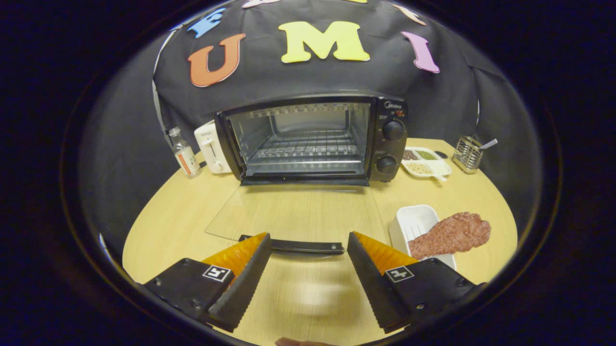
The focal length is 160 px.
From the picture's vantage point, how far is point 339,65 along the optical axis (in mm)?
429

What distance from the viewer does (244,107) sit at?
223 mm

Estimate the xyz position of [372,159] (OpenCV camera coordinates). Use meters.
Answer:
(0.108, -0.033, 0.260)

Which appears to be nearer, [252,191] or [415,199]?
[415,199]

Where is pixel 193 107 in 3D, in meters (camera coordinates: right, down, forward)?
(-0.553, -0.361, 0.485)

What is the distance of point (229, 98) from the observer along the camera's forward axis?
0.49 meters

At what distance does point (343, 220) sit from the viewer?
24.3cm

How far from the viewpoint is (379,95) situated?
199 mm

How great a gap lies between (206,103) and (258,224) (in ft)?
2.11

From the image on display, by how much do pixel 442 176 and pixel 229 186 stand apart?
0.53 meters

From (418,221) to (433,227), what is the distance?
0.04 m

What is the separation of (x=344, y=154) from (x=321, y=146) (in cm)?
7.6

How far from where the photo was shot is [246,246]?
0.356 ft

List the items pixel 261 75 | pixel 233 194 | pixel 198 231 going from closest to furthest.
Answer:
1. pixel 198 231
2. pixel 233 194
3. pixel 261 75

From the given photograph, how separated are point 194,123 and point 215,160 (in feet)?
1.41

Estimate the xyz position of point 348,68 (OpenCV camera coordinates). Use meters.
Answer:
(0.135, -0.464, 0.434)

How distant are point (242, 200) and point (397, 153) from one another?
32.0 centimetres

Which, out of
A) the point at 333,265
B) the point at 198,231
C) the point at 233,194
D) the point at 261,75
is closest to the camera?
the point at 333,265

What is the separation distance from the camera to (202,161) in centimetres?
48.2

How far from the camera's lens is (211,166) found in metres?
0.36

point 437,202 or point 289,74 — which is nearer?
point 437,202

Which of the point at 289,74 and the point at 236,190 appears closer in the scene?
the point at 236,190

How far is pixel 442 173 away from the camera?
0.30 m
